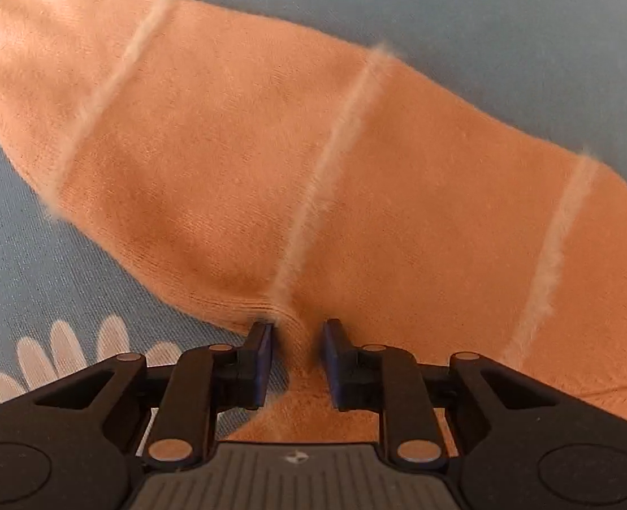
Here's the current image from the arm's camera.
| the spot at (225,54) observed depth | 6.9 in |
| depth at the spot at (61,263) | 6.7 in |
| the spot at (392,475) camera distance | 2.2 in |
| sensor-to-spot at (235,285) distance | 6.4 in |
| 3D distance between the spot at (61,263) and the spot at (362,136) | 5.8 in |
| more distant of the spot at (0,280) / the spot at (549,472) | the spot at (0,280) |
